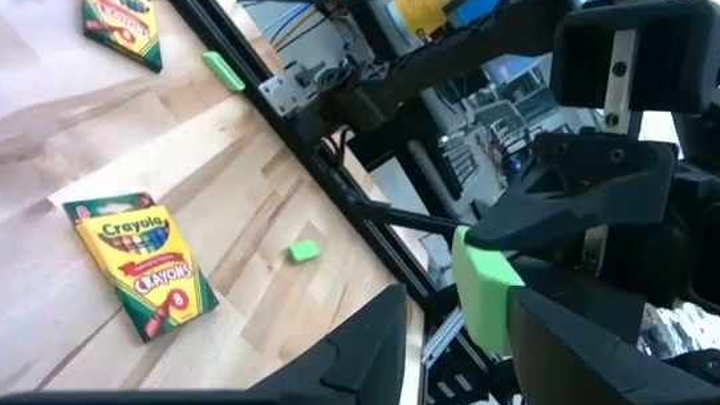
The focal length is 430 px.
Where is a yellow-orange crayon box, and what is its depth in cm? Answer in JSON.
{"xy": [127, 230], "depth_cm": 32.4}
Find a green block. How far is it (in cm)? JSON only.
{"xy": [484, 274], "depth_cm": 11.4}
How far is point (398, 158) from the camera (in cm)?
98.5
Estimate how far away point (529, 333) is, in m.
0.089
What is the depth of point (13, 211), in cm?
27.3
